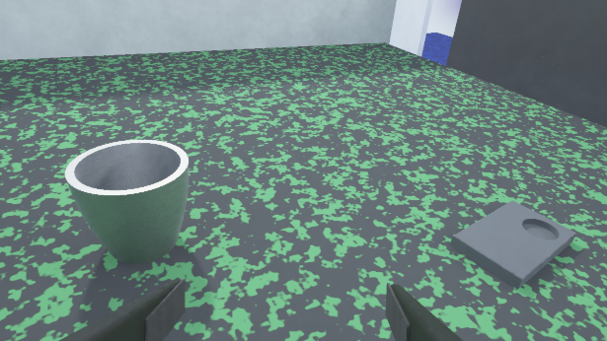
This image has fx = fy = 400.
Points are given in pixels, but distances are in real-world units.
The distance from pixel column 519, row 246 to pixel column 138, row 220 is 0.227 meters.
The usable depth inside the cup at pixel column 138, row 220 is 0.052 meters.
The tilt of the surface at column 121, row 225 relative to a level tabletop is 81 deg.
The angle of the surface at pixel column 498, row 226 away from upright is 90 deg.
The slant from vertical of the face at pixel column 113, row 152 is 3 deg.
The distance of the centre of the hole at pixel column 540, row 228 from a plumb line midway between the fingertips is 0.202 meters.
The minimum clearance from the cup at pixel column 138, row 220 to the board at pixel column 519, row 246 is 0.168 meters.
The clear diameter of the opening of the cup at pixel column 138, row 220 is 0.053 meters.
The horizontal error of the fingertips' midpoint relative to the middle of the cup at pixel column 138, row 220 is 0.124 meters.
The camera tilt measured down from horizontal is 30 deg.
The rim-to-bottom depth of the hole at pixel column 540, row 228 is 0.005 meters.
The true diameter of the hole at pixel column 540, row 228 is 0.024 meters.
